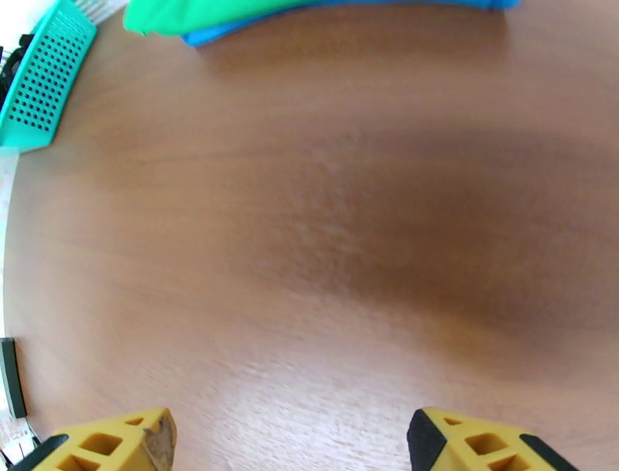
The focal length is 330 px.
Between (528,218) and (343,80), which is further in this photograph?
(343,80)

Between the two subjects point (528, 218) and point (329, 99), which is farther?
point (329, 99)

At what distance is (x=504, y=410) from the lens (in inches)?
4.61

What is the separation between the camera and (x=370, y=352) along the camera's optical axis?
147mm

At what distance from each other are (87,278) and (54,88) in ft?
0.90

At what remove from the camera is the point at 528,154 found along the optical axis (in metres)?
0.12

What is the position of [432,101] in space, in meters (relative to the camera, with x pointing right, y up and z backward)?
(0.066, 0.078, -0.139)

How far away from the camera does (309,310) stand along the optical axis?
16.0 cm

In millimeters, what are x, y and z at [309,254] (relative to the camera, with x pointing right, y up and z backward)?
(4, 2, -161)

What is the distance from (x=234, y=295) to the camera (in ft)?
0.58

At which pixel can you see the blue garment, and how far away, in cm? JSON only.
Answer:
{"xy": [207, 35], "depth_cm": 19.1}

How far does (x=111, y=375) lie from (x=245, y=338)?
5.97 inches

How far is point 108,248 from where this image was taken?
23.2 cm

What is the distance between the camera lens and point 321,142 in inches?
6.37

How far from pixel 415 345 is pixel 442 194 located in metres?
0.07

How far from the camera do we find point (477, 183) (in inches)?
5.10

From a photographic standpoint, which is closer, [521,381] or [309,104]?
[521,381]

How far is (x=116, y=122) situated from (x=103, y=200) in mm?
75
